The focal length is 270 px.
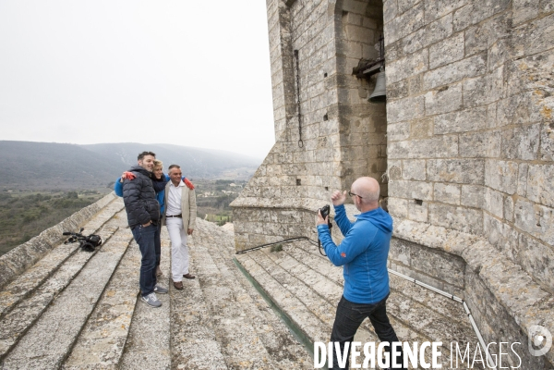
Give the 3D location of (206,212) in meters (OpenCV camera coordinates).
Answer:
(-9.09, 3.51, 34.69)

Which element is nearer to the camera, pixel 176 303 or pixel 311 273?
pixel 176 303

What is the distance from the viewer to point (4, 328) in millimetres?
2244

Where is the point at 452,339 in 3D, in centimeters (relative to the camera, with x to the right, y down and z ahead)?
(159, 139, 244)

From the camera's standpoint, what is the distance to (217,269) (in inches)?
193

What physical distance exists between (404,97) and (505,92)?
1283mm

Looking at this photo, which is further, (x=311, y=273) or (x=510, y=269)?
(x=311, y=273)

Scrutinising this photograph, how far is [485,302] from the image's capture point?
7.61 ft

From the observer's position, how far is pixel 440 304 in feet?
9.53

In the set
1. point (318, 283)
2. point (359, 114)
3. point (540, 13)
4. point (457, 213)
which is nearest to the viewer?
point (540, 13)

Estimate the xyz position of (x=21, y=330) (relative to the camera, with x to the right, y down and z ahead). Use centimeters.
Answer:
(-212, 121, 224)

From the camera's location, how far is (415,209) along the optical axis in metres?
3.42

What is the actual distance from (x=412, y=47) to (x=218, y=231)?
8.46 metres

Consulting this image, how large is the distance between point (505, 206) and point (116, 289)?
4.13 m

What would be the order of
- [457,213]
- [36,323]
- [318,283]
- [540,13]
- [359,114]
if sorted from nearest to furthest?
[540,13] → [36,323] → [457,213] → [318,283] → [359,114]

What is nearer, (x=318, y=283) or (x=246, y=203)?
(x=318, y=283)

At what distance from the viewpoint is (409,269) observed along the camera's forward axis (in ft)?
11.4

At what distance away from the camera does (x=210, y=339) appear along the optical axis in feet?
8.52

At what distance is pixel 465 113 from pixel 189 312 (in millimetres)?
3675

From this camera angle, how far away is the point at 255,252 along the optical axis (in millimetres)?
5945

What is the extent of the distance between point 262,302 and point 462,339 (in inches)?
92.6

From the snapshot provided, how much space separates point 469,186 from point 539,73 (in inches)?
48.8

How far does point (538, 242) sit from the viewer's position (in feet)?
5.86
